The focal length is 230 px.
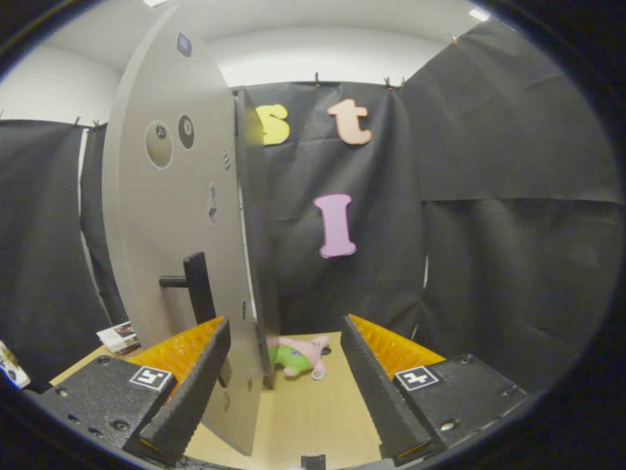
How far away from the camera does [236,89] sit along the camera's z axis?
16.86 inches

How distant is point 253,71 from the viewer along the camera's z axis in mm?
974

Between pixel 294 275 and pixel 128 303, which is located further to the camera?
pixel 294 275

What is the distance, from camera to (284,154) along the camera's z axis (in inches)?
39.38

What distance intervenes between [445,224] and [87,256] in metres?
1.877

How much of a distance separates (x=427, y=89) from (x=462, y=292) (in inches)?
41.15

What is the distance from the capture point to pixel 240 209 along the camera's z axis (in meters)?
0.471

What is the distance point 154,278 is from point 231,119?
1.384 ft

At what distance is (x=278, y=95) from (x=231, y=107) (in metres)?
0.779

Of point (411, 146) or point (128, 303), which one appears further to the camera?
point (411, 146)

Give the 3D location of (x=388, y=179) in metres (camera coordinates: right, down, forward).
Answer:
(0.367, -0.298, 1.035)

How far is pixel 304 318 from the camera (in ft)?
3.579

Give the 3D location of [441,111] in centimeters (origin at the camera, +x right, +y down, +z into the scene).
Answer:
(59.0, -60.2, 73.5)

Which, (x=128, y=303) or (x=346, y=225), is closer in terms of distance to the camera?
(x=128, y=303)

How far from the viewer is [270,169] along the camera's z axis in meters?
0.997

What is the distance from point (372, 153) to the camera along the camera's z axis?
1014mm

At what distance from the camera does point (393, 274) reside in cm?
107.9

